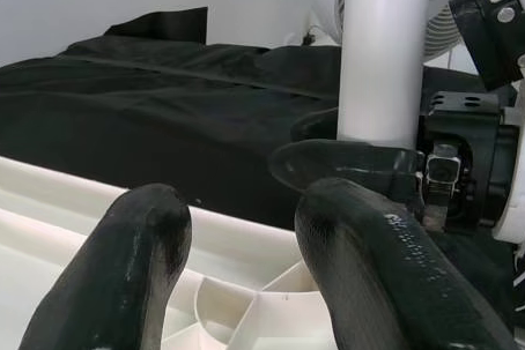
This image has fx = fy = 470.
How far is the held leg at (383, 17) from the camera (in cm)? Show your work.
Actual span ≈ 3.8 cm
Edges: (343, 15), (426, 21)
Apparent span = √((426 - 343)² + (21 - 15)²) = 83 px
Depth = focal length · actual span / apparent span = 470 · 3.8 / 83 = 21.5 cm
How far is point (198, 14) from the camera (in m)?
0.876
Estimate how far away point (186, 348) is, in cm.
23.7
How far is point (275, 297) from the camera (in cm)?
23.9
